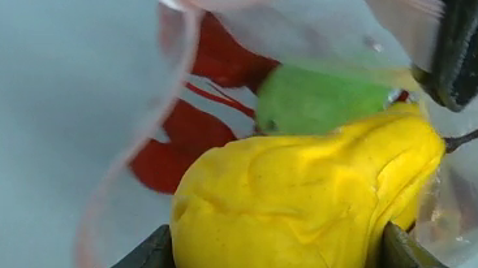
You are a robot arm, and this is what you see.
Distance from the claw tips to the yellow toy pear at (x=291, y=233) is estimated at 2.4 centimeters.
